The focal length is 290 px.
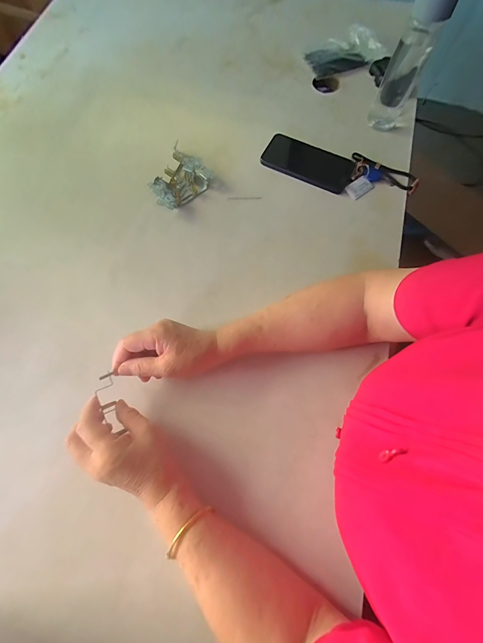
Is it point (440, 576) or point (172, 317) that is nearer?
point (440, 576)

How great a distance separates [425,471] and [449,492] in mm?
20

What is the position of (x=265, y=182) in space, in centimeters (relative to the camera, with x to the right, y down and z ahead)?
(4.5, -25.9, 53.6)

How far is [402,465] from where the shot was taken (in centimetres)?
23.7

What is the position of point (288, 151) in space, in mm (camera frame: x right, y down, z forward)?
(96, -346, 585)

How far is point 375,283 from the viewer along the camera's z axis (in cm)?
37.4

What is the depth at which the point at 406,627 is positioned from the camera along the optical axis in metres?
0.192

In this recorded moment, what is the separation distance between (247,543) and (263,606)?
0.055 metres

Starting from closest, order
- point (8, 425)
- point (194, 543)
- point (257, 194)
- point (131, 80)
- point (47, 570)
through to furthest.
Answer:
point (194, 543) < point (47, 570) < point (8, 425) < point (257, 194) < point (131, 80)

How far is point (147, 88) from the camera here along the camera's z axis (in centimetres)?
58.9

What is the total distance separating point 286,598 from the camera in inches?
12.02

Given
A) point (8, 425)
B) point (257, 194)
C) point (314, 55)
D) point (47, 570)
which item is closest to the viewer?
point (47, 570)

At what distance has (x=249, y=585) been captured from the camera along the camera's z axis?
29.8 centimetres

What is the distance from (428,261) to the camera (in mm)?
935

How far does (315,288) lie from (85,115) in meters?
0.575

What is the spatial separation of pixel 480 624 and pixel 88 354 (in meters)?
0.478

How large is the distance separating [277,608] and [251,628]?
3.2 cm

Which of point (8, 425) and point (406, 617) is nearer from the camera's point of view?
point (406, 617)

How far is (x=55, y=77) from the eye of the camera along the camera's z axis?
2.000ft

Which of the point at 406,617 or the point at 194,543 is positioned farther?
the point at 194,543

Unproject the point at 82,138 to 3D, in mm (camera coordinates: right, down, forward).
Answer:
(-311, -359, 566)

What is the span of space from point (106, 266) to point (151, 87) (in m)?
0.401

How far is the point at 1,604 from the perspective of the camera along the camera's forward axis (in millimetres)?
341
